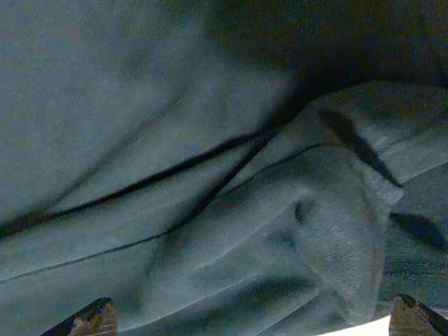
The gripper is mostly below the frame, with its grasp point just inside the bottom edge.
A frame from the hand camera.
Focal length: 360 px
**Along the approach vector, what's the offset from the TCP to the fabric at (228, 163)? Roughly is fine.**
3 inches

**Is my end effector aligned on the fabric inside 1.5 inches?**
yep

